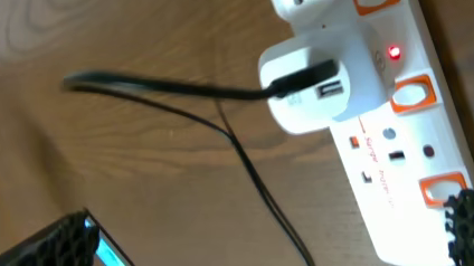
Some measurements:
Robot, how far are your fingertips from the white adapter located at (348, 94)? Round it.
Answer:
From the fingertips, the distance to the white adapter located at (348, 94) comes to 9 cm.
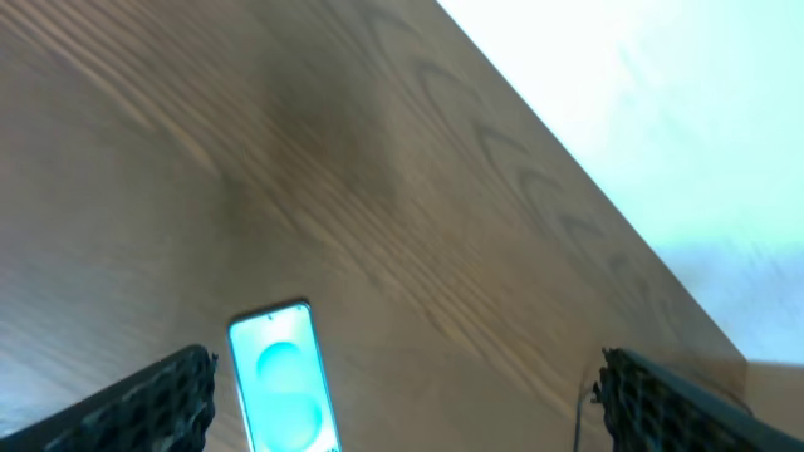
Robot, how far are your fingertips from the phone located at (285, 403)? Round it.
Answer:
From the fingertips, the distance to the phone located at (285, 403) comes to 28 cm.
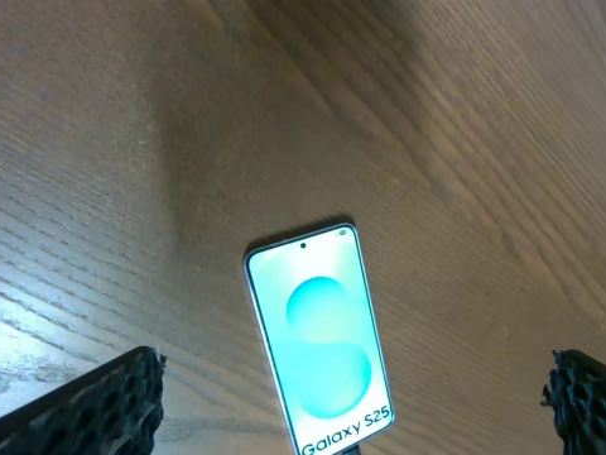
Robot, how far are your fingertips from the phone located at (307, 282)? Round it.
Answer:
From the fingertips, the distance to the phone located at (307, 282) comes to 15 cm.
